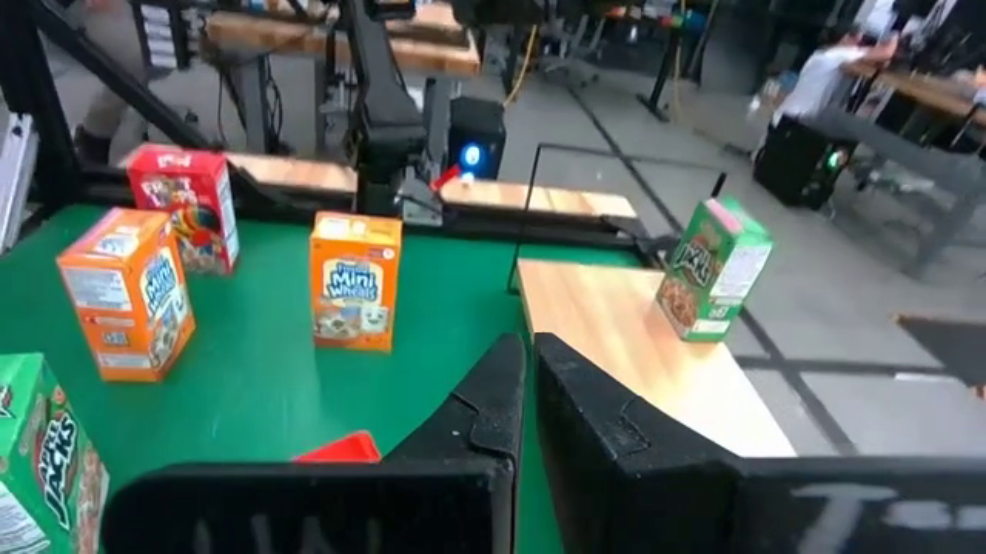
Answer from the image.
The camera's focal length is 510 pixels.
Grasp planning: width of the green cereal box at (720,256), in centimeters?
7.6 centimeters

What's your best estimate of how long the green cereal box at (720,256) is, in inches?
5.1 inches

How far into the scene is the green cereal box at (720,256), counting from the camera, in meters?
0.439 meters

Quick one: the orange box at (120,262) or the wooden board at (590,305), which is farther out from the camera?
the wooden board

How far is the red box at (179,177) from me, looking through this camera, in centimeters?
46.0 centimeters

